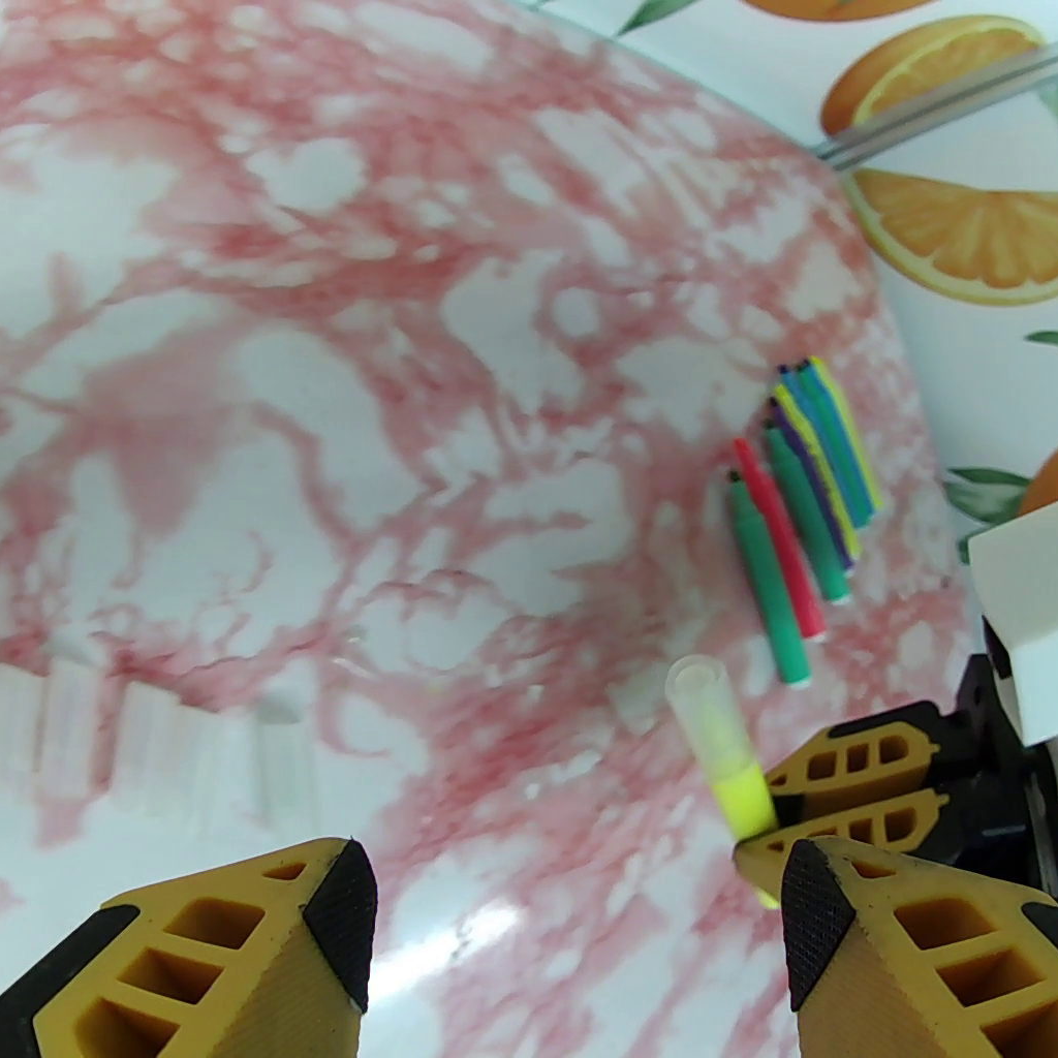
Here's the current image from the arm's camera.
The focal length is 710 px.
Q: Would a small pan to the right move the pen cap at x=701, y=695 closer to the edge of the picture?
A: no
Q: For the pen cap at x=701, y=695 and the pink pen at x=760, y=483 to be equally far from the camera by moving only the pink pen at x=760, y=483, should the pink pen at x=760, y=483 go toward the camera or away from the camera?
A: toward the camera
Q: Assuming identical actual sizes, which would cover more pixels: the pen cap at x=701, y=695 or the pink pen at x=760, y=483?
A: the pen cap
